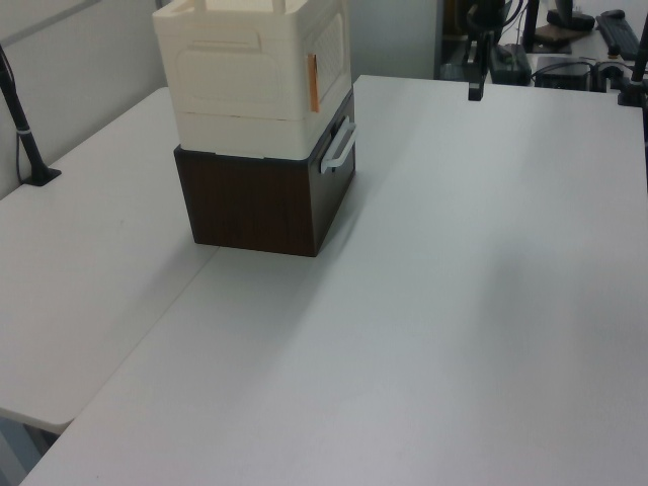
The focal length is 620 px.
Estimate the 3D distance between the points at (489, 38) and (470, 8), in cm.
8.0
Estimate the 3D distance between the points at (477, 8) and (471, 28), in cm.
3.0
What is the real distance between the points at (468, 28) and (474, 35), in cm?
1.4
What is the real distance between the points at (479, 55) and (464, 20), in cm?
5.9
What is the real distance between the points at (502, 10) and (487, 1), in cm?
2.9
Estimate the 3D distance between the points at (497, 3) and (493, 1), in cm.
0.7
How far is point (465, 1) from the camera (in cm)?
93.7
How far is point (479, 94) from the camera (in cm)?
103.7
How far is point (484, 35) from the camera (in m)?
0.966
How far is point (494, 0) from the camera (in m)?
0.928
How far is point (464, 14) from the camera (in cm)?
94.3
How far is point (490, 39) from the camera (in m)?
0.991
